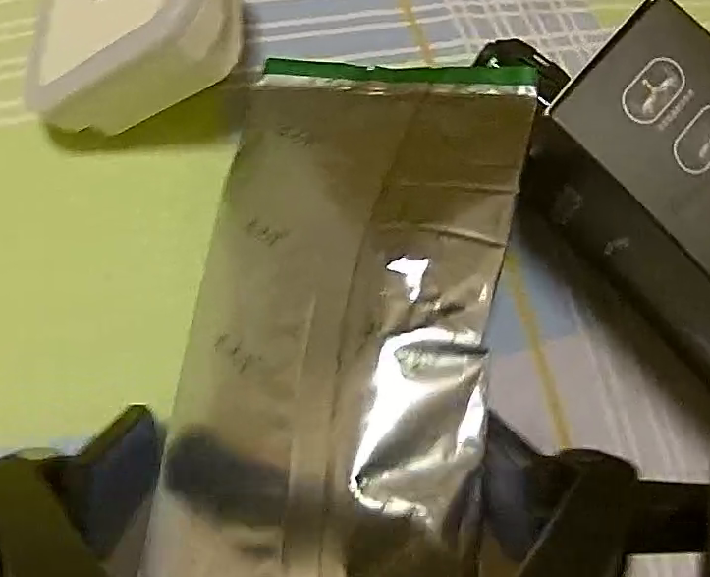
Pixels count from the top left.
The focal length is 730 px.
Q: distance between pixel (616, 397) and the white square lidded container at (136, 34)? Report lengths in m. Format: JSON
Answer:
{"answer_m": 0.16}
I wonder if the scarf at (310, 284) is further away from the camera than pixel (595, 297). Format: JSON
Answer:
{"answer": null}
